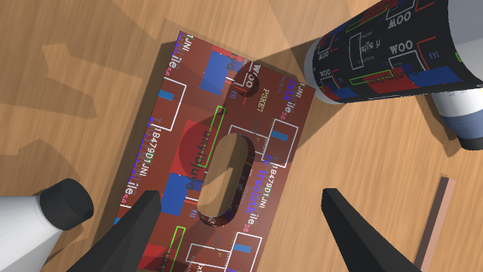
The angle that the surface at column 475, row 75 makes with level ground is 89°.
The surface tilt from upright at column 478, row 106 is 62°.
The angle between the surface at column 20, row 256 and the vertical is 46°.
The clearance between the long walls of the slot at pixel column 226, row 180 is 3.3 centimetres.
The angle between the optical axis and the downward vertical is 14°.
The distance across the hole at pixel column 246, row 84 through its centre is 2.1 centimetres.
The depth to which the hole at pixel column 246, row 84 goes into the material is 0.6 centimetres.
